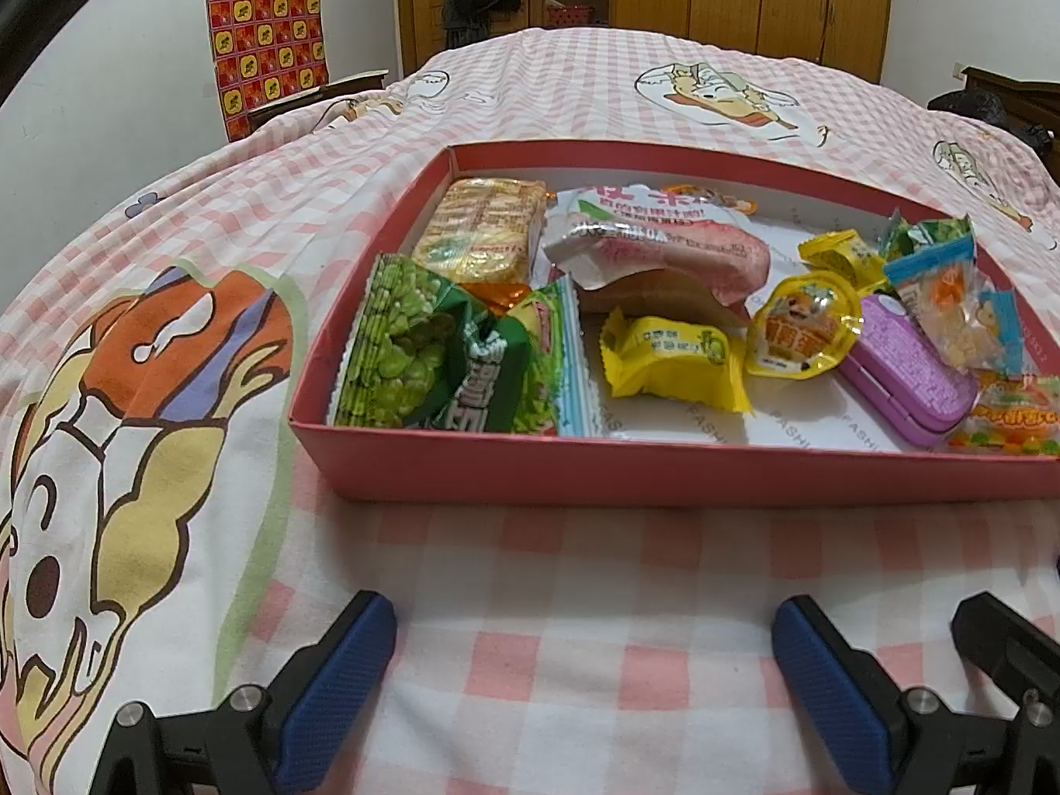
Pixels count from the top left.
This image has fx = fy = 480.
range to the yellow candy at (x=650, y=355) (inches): 4.9
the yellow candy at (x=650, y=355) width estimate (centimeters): 2.2
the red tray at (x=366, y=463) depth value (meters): 0.099
